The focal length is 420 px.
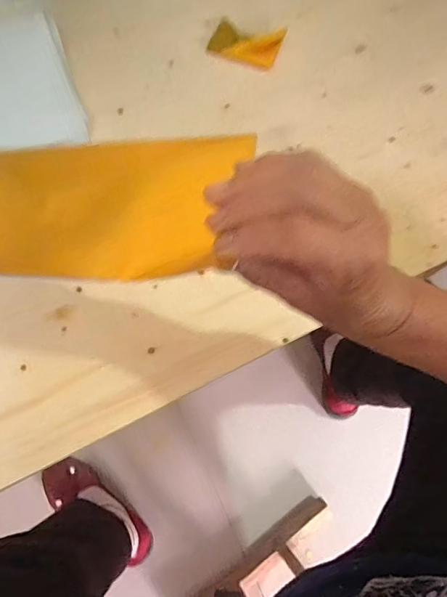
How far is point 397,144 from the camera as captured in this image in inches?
21.96

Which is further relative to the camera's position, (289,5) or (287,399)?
(287,399)

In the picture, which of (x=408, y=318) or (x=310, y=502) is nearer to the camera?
(x=408, y=318)

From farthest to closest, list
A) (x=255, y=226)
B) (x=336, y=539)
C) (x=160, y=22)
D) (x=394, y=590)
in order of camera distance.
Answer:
(x=336, y=539) > (x=160, y=22) > (x=394, y=590) > (x=255, y=226)

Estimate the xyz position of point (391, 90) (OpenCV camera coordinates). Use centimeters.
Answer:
(24.3, -30.0, 60.1)

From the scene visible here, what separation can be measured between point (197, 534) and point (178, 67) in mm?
771

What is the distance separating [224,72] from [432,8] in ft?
1.201

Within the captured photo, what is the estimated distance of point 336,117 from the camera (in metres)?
0.572

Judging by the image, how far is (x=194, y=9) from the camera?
0.637 m

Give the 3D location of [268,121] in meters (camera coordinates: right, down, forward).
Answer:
(0.061, -0.237, 0.559)

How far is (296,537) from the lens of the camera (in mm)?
732

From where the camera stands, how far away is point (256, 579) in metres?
0.716

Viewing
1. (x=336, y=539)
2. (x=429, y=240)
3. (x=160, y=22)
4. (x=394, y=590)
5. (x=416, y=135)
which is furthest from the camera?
(x=336, y=539)

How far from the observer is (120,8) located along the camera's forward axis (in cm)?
62.8

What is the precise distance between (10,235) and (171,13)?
50.1 centimetres

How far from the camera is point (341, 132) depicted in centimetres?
56.0

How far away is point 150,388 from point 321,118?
42.0cm

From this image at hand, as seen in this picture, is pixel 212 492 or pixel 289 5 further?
pixel 212 492

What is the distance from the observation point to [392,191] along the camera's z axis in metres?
0.532

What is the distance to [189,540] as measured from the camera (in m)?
0.751

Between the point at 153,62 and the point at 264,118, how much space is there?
7.44 inches

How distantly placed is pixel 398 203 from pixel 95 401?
0.432 metres

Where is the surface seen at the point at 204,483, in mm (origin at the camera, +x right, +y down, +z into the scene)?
(-35, 346, 780)
